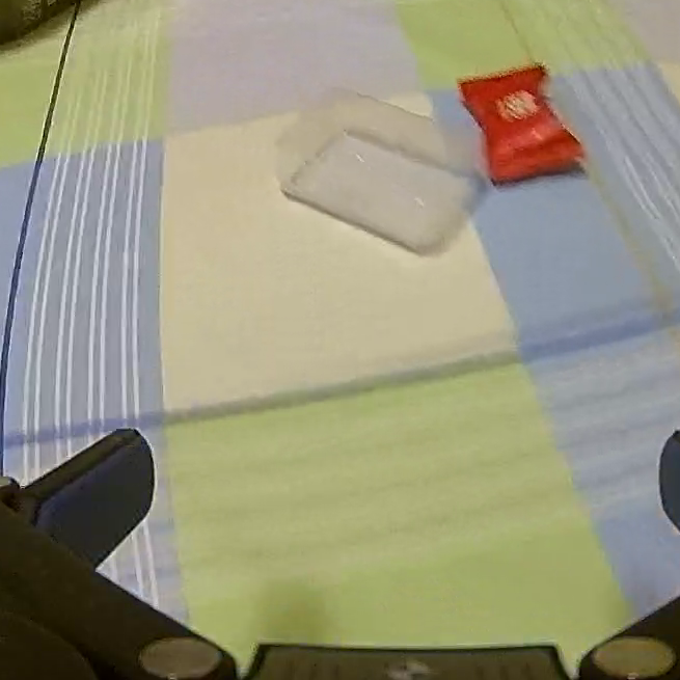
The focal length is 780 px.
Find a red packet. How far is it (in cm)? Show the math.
Position in the image: (523, 120)
Opposite edges: (481, 138), (555, 112)
Span in pixels = √((555 − 481)² + (138 − 112)²) = 78 px
Real span ≈ 3.9 cm
Distance = focal length × real span ÷ span in pixels = 780 × 3.9 ÷ 78 = 39.0 cm
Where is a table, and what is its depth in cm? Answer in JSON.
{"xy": [321, 419], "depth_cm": 29.1}
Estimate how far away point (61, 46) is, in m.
0.460
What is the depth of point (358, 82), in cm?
43.2
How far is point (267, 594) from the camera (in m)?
0.243
